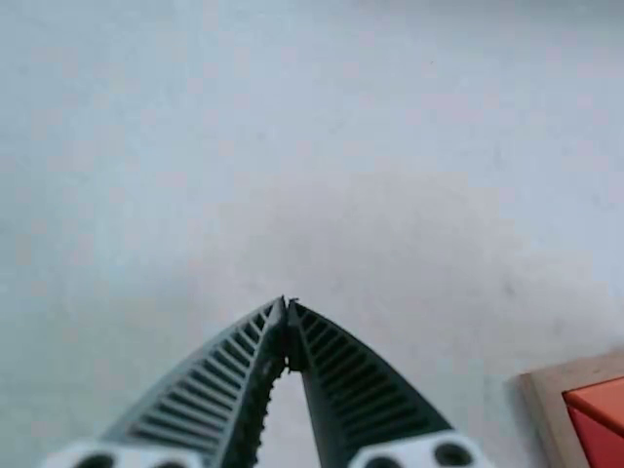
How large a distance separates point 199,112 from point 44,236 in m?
0.091

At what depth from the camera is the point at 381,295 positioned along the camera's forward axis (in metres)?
0.189

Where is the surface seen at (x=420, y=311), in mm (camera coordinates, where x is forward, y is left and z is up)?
(187, -46, -33)

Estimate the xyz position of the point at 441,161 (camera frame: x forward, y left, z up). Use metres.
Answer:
(0.221, -0.065, 0.036)

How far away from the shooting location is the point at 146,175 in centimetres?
20.3

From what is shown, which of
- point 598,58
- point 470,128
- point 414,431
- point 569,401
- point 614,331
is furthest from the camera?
point 598,58

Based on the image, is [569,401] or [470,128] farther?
[470,128]

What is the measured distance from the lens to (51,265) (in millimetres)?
182

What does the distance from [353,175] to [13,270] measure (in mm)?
152

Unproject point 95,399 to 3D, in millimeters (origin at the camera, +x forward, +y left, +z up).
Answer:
(163, 80, -61)

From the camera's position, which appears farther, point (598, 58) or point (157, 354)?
point (598, 58)

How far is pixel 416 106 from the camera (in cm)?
23.5

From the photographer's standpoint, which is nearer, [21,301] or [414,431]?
[414,431]

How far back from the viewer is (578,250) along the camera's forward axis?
207mm

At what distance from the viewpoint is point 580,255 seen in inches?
8.08

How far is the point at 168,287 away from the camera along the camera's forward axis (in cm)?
18.2

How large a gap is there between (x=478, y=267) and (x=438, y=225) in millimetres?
26

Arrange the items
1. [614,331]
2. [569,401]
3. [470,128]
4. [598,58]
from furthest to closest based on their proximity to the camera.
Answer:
[598,58], [470,128], [614,331], [569,401]

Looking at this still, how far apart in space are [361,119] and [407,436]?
0.176 metres

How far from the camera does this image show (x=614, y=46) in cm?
26.7

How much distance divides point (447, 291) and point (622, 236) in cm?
9.5

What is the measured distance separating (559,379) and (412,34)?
19.6cm

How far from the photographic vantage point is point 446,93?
0.789 ft
